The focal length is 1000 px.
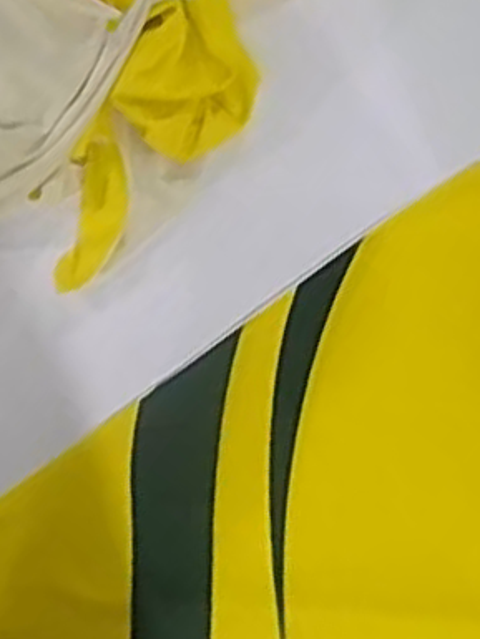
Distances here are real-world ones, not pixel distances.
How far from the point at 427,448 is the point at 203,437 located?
148 millimetres

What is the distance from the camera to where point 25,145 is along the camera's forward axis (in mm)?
671

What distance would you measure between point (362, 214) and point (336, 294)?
0.193 ft

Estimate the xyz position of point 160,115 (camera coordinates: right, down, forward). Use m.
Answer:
(-0.056, -0.142, 0.688)

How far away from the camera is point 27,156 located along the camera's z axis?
2.211ft

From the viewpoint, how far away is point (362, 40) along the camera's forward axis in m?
0.723

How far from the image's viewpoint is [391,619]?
2.168ft

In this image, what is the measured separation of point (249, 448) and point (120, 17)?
0.997 feet

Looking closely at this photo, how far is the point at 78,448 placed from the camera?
0.677 meters

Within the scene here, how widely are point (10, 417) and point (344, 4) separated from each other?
381 mm

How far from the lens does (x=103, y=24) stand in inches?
26.06

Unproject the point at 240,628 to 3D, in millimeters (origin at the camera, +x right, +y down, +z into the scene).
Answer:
(-1, 196, 659)

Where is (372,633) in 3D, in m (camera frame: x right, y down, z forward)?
(0.084, 0.198, 0.659)

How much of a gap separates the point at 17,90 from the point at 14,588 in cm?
32.5

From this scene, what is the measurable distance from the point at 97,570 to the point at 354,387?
0.679 ft

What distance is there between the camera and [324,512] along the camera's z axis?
67.1 centimetres

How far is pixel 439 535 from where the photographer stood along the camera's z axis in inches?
26.21

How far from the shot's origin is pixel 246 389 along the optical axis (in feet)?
2.257
